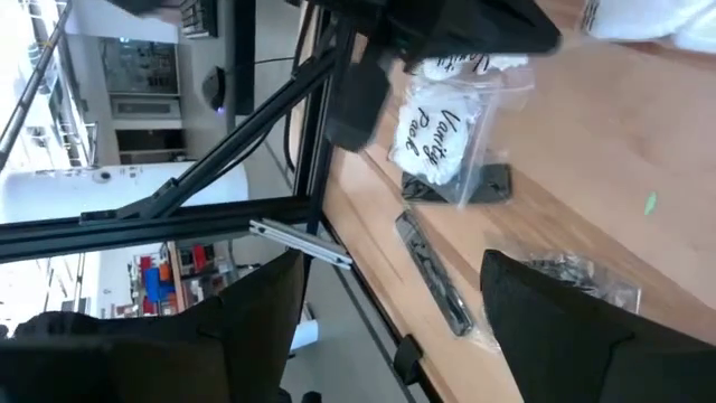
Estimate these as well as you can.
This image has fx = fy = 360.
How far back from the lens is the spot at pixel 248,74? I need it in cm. It's roughly 74.9 cm from the lens.
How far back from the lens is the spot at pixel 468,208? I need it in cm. It's roughly 29.2 cm from the lens.
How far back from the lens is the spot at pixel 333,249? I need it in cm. It's roughly 49.0 cm from the lens.
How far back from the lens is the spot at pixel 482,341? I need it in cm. It's roughly 29.2 cm from the lens.
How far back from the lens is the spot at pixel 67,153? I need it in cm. It's roughly 431.3 cm from the lens.
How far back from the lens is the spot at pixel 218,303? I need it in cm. It's roughly 7.0 cm from the lens.
